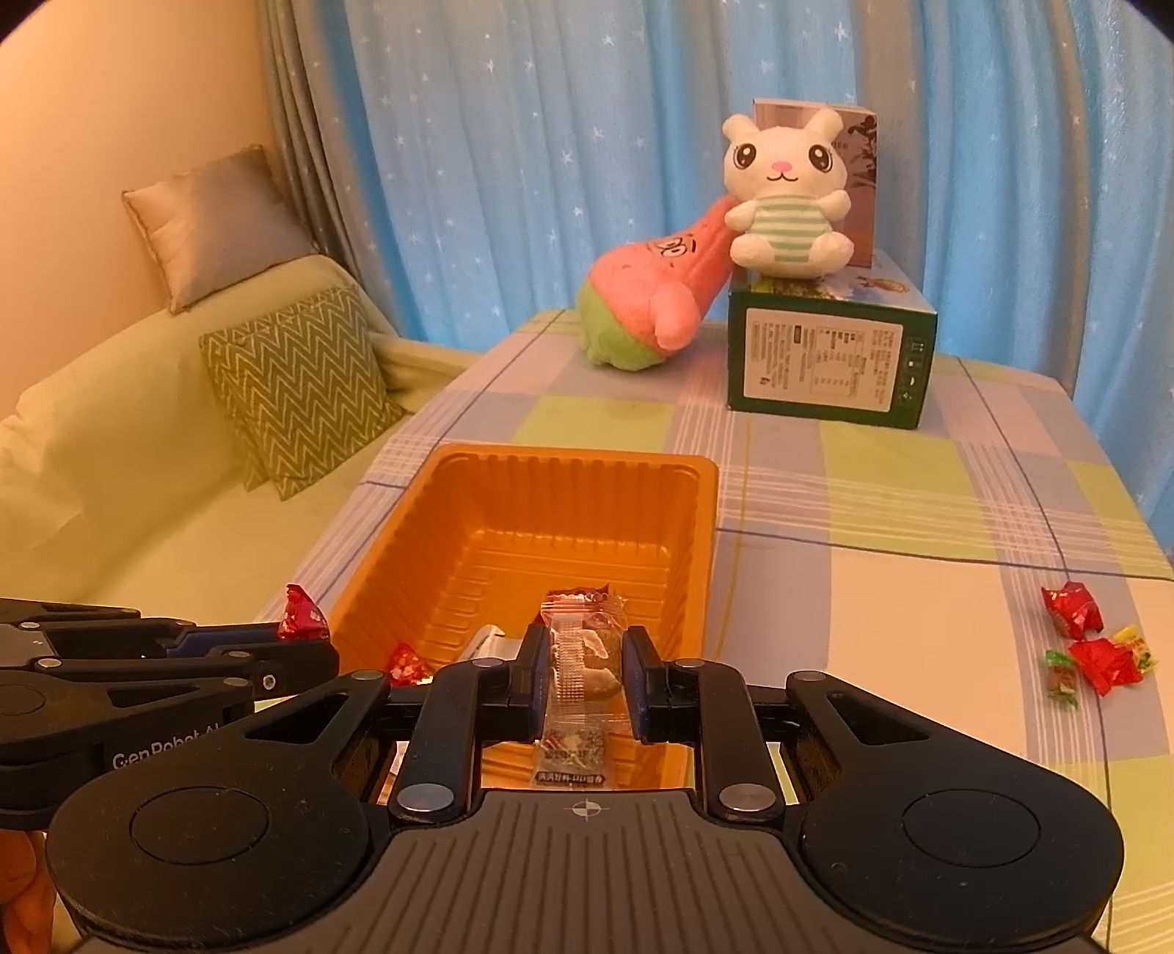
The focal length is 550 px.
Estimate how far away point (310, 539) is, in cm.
98.0
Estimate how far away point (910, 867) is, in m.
0.040
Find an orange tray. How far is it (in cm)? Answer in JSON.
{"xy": [412, 543], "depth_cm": 36.6}
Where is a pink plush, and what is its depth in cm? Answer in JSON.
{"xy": [652, 301], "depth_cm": 54.9}
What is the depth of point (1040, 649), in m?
0.280
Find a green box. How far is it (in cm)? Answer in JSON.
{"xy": [829, 360], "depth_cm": 47.0}
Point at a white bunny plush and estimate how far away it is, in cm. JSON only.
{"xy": [785, 197], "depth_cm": 42.6}
